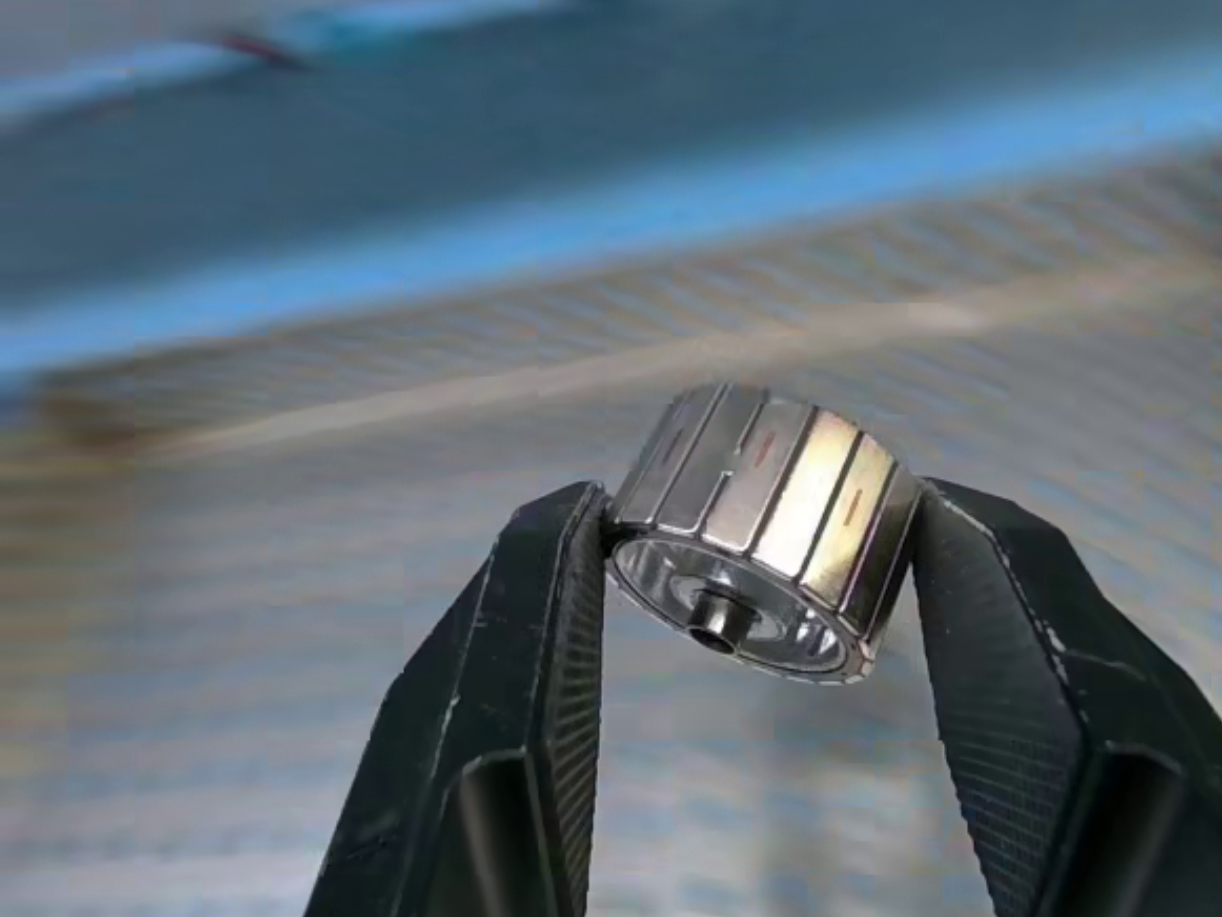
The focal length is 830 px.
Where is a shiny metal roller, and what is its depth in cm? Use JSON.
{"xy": [766, 531], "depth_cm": 8.8}
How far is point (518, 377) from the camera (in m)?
0.268
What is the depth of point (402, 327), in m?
0.270
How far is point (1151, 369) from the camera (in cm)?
21.1
